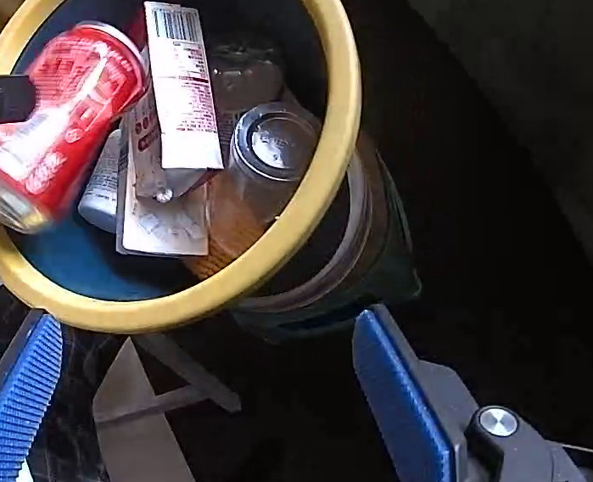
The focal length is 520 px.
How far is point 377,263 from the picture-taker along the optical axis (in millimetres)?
568

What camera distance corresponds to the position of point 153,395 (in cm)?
88.8

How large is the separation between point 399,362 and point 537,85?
1.903 feet

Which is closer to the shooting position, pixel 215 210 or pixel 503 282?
pixel 215 210

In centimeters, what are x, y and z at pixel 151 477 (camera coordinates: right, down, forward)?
(-24.6, 43.8, 86.2)

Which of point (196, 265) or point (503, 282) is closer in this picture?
point (196, 265)

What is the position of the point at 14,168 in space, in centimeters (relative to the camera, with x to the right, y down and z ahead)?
(-13.4, -3.3, 22.3)

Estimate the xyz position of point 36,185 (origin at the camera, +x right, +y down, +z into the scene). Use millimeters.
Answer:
(-126, -26, 231)

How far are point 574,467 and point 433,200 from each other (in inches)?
29.68

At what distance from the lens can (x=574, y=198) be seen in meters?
0.641

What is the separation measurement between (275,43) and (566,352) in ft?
2.218

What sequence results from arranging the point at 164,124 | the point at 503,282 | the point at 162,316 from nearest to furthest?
the point at 162,316 → the point at 164,124 → the point at 503,282

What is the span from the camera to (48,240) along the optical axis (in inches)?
11.34

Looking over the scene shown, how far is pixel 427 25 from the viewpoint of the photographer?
2.672 feet

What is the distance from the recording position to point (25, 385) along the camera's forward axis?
8.8 cm

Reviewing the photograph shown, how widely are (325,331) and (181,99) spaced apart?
594 millimetres

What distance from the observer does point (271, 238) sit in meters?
0.212

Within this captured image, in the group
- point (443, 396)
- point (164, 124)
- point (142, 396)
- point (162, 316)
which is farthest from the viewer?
point (142, 396)

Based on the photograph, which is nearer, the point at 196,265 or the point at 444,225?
the point at 196,265

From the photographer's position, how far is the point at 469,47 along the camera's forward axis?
697 millimetres

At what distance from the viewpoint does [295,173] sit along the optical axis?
266mm

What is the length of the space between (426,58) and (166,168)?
682 mm

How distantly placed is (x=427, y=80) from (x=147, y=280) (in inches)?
26.12
